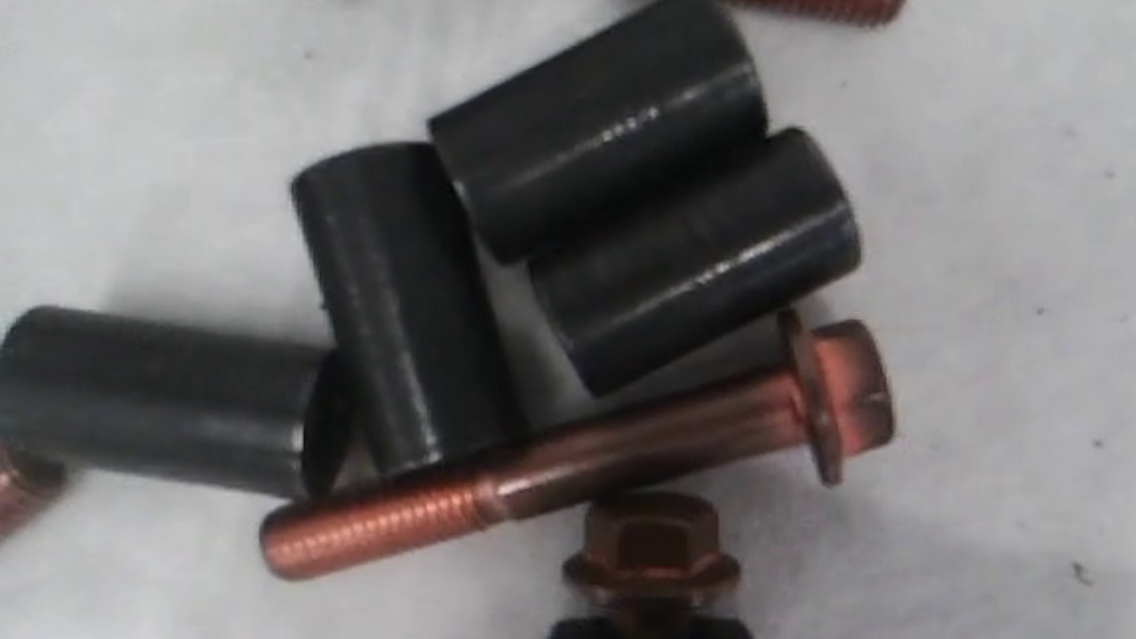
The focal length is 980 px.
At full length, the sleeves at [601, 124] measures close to 3.4 cm.
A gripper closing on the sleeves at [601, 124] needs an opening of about 1.7 cm.
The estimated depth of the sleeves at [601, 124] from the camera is 10.4 cm.
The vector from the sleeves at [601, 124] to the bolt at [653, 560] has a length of 4.7 cm.
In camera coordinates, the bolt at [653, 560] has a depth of 10.7 cm.
